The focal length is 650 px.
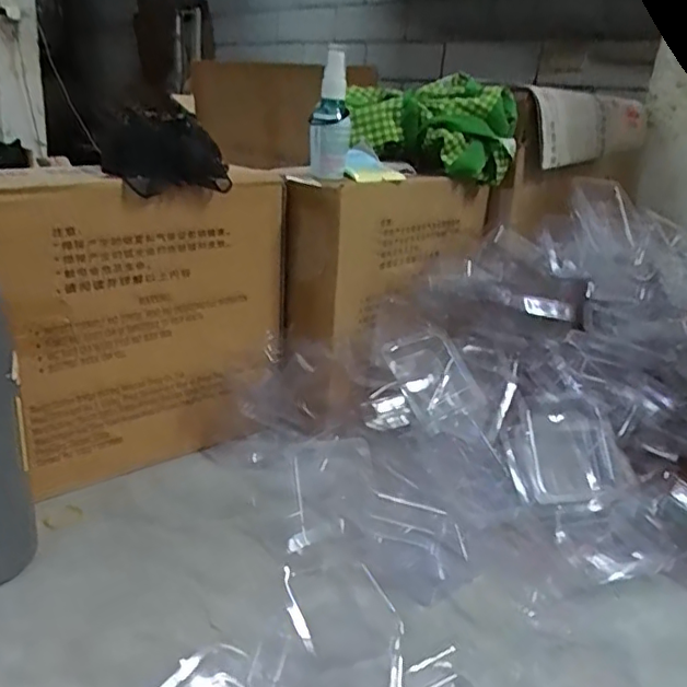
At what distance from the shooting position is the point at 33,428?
0.542m

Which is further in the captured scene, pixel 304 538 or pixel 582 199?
pixel 582 199

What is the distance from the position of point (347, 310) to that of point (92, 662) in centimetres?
38.8

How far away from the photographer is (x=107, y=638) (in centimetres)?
43.1

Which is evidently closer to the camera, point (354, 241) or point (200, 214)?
point (200, 214)

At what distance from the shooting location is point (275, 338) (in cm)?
66.5

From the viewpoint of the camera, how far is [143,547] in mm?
519

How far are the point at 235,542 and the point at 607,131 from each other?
2.436ft

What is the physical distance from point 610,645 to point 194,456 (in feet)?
1.324

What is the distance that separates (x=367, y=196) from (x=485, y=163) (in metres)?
0.181

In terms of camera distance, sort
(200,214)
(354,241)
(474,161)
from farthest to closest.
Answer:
(474,161) → (354,241) → (200,214)

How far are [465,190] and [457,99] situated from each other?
10.3 cm

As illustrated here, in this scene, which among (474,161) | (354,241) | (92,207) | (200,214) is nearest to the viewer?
(92,207)

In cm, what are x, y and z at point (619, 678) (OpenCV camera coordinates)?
(18.3, 22.2, 42.7)

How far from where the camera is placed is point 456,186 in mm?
755

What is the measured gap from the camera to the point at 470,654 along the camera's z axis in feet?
1.436

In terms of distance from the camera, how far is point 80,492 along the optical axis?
23.21 inches

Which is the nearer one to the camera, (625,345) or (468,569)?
(468,569)

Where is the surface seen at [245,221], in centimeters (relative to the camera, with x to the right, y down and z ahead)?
(-9.5, -11.8, 62.6)

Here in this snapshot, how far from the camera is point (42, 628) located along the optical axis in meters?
0.429

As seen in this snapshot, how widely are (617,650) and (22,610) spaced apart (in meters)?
0.412

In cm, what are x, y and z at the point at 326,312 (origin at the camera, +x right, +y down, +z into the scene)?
(-1.7, -3.2, 65.3)

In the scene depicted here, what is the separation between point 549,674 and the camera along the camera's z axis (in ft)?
1.408
